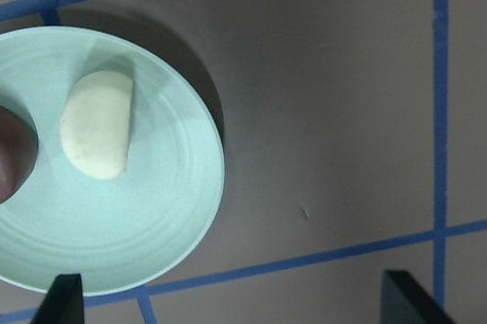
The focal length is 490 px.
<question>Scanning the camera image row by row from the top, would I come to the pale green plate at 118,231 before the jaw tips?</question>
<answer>Yes.</answer>
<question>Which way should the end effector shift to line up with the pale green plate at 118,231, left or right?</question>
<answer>Hmm, left.</answer>
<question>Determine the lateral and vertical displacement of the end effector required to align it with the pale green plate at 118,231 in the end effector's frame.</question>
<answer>Move 0.065 meters left and 0.052 meters down.</answer>
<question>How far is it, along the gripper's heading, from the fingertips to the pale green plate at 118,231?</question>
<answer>0.192 meters forward.</answer>
